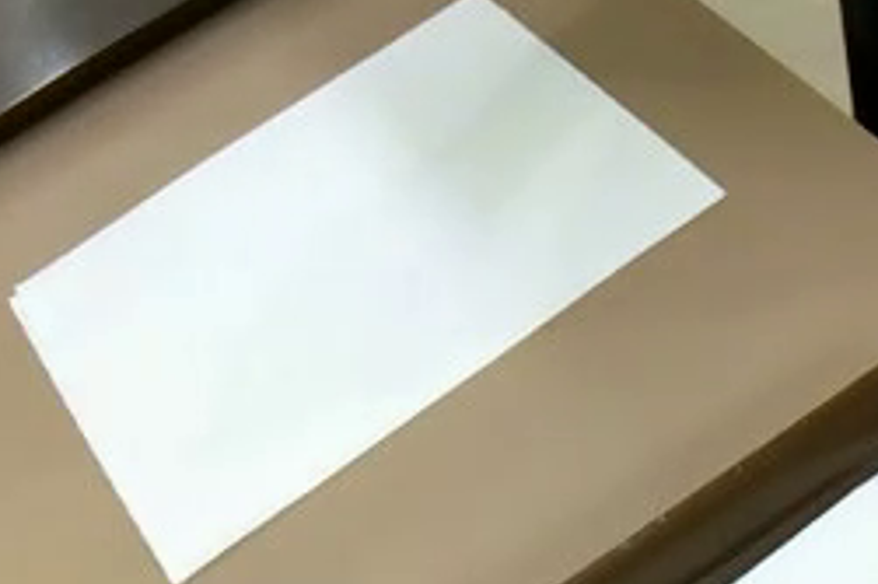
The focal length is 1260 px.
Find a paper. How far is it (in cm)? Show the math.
Position in the image: (372, 243)
Opposite edges: (88, 442), (595, 87)
Span in the image = sqrt((595 - 88)^2 + (442 - 87)^2) = 619 px
Real span ≈ 29.8 cm
Depth = focal length * real span / span in the image = 1260 * 29.8 / 619 = 60.7 cm
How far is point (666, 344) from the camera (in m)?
0.523
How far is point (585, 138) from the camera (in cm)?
59.5
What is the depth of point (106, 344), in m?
0.583
